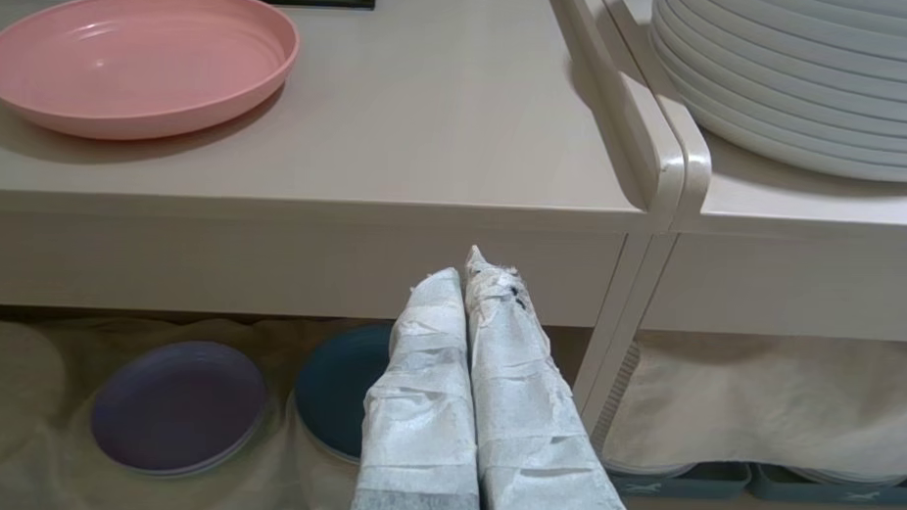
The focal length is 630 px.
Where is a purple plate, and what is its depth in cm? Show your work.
Location: (180, 402)
Endpoints: (94, 438), (264, 381)
Span in pixels = √((264 - 94)² + (438 - 381)²) = 179 px
True span ≈ 19.2 cm
Distance = focal length × true span / span in pixels = 630 × 19.2 / 179 = 67.6 cm
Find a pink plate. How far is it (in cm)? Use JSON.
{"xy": [128, 65], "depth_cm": 43.5}
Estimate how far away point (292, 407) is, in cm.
73.7
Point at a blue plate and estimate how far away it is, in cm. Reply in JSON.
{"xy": [346, 363], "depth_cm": 77.6}
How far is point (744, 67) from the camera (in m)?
0.36
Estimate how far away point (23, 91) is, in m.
0.39
